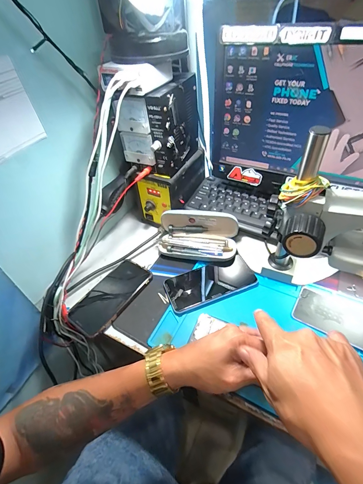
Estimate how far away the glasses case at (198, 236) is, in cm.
53.0
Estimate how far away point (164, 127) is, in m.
0.46
